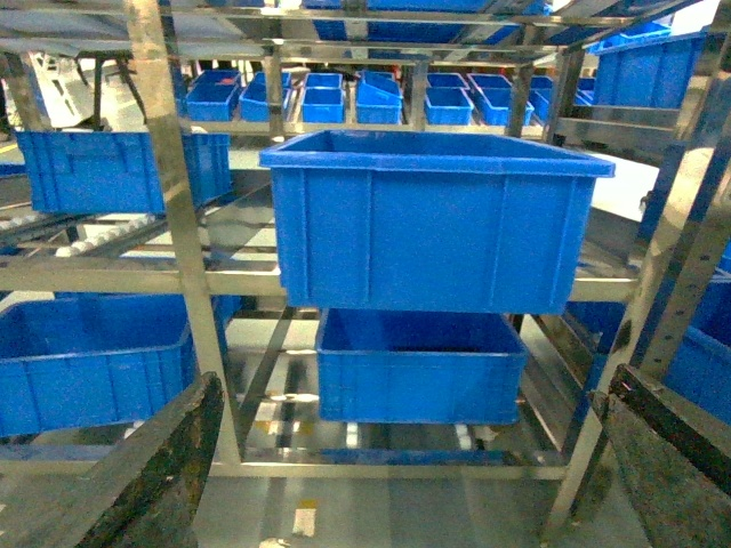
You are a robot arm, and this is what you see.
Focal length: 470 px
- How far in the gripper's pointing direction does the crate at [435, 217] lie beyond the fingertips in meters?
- 0.370 meters
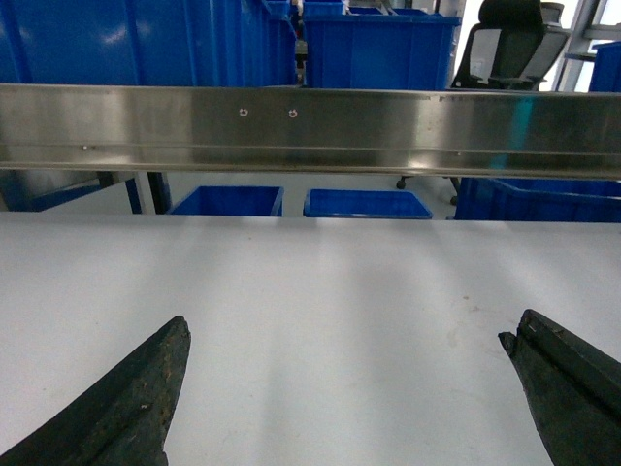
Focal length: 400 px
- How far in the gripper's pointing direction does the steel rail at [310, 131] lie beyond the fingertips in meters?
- 0.391 meters
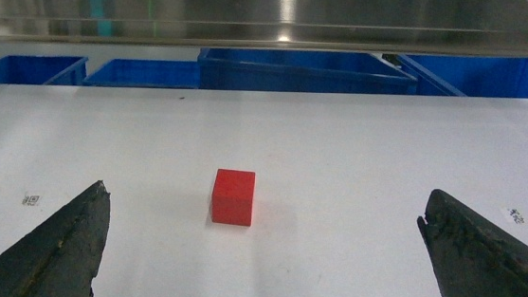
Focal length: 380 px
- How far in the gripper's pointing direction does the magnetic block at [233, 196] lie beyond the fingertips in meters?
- 0.169 meters
